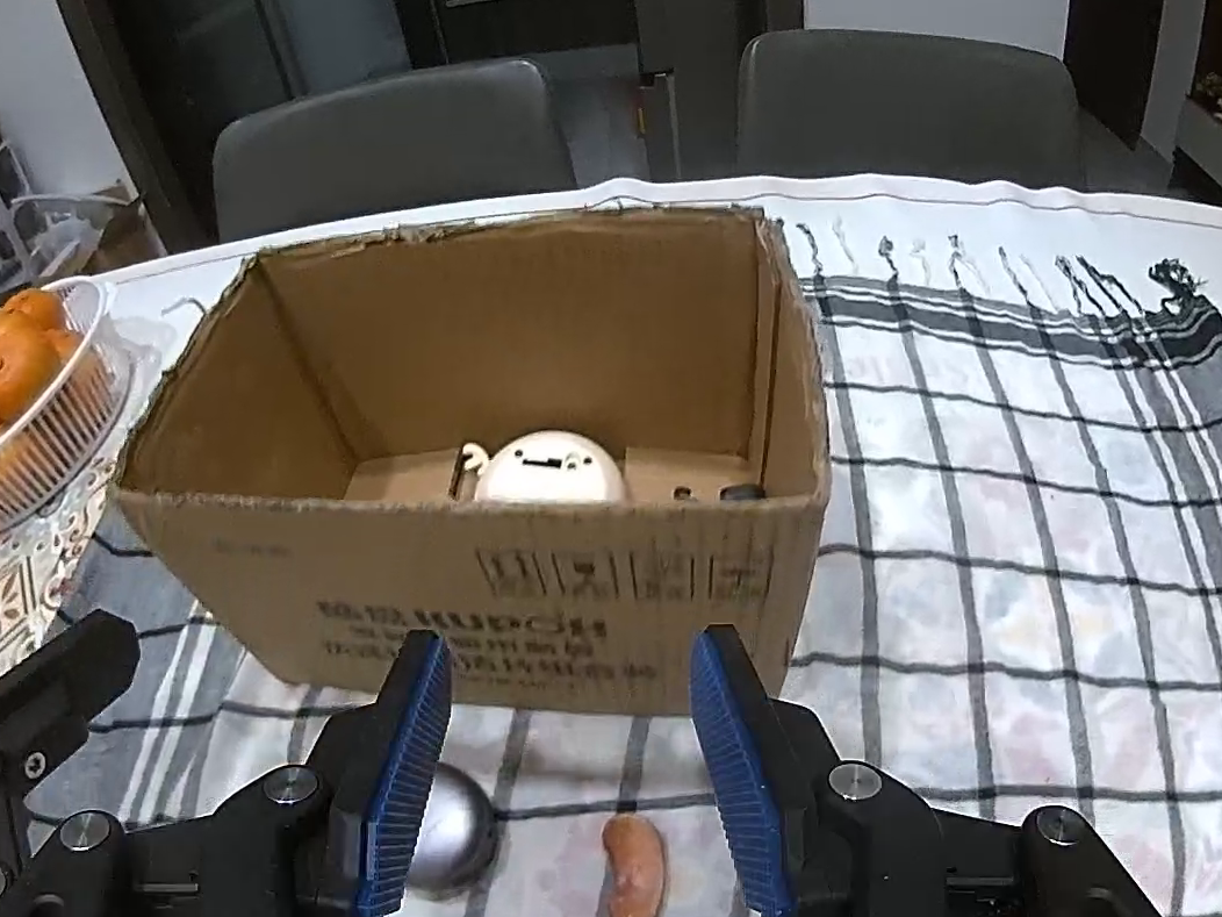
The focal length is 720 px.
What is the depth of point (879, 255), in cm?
47.6
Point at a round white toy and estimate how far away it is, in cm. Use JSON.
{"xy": [552, 466], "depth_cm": 32.9}
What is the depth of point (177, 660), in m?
0.334
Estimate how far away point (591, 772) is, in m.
0.274
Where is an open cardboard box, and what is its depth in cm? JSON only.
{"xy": [488, 594], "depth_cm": 21.1}
